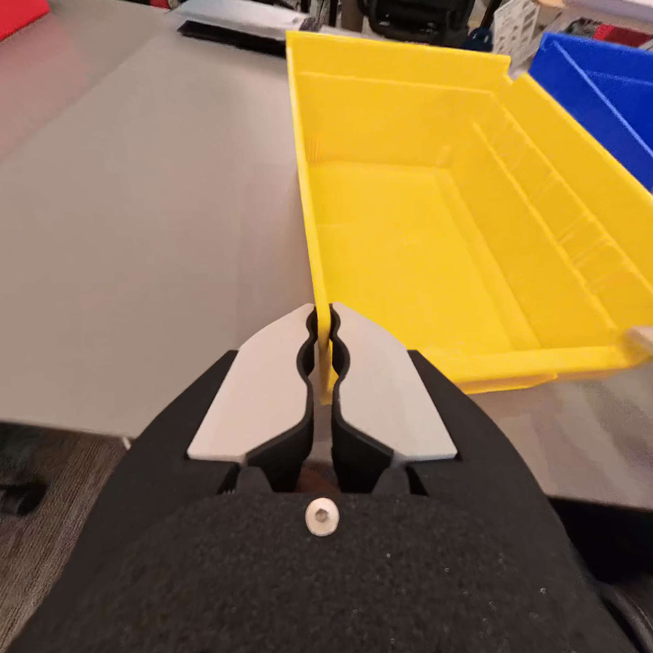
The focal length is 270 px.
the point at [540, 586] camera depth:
4.1 cm
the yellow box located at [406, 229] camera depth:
27.4 cm
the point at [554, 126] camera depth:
21.5 cm
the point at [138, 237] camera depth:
23.6 cm
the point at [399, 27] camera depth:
138.3 cm
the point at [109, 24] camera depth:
44.3 cm
